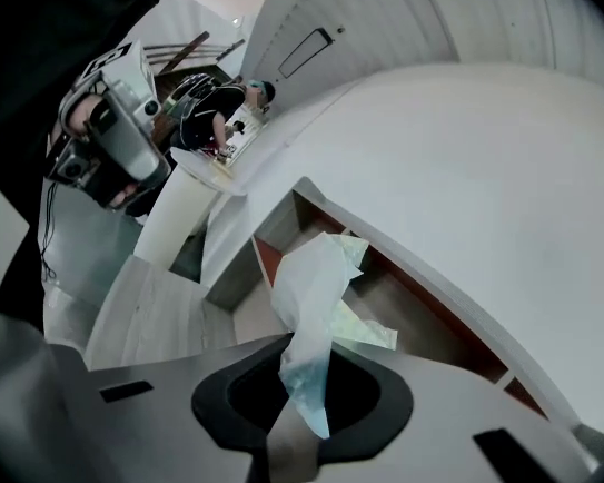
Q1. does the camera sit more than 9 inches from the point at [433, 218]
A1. yes

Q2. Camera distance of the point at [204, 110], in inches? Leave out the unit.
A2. 39

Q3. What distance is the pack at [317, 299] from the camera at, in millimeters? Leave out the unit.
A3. 95

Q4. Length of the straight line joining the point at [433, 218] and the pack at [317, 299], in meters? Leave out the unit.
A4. 0.40

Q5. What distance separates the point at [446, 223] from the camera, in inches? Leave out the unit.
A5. 12

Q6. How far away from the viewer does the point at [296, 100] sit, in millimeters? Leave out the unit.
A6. 2660

